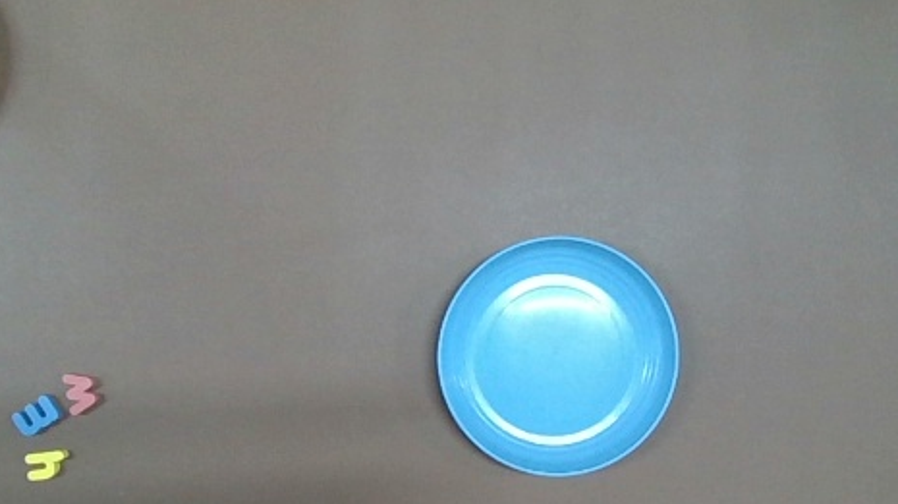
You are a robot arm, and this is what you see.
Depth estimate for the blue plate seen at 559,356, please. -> 631mm
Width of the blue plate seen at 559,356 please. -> 196mm
